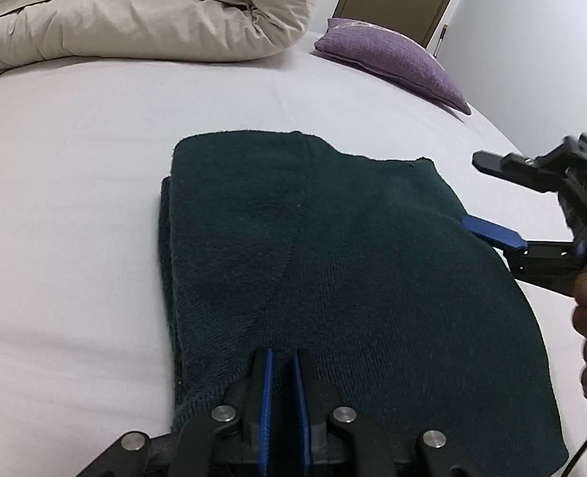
[request] If I'm looking through this camera, how far away is the spot at (407,467)? I need it in centimetres.
[reply] 5.6 centimeters
[request] At which pixel can you see a white bed, and how far away, in centimetres?
[reply] (35,260), 12.3 centimeters
